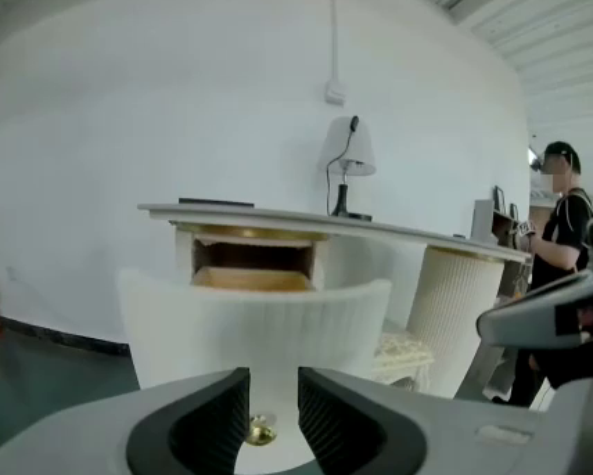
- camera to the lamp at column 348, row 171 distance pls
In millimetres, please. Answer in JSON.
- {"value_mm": 773}
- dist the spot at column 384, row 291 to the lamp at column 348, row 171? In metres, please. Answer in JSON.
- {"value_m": 0.674}
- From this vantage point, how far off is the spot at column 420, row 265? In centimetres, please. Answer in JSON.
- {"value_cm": 107.2}
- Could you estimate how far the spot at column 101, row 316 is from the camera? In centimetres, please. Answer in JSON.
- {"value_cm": 74.0}
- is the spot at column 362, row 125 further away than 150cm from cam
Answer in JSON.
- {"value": false}
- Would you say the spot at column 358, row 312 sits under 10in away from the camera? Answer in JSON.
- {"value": true}
